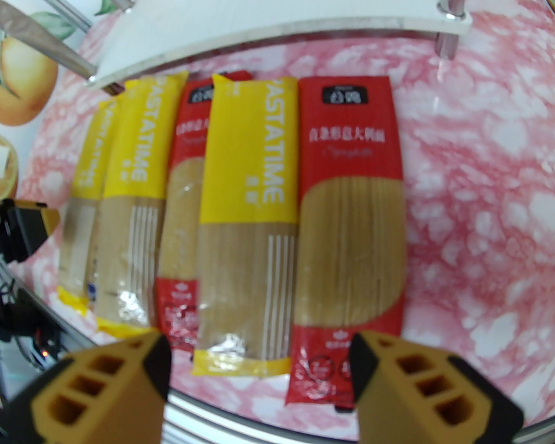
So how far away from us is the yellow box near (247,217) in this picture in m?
The yellow box near (247,217) has a depth from the camera of 0.226 meters.

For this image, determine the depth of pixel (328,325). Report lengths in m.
In camera coordinates, pixel (328,325) has a depth of 0.190 meters.

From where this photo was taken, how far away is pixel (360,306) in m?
The camera depth at pixel (360,306) is 0.188 meters.

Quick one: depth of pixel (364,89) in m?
Pixel (364,89) lies at roughly 0.222 meters from the camera.

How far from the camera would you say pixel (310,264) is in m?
Pixel (310,264) is at a depth of 0.205 meters.

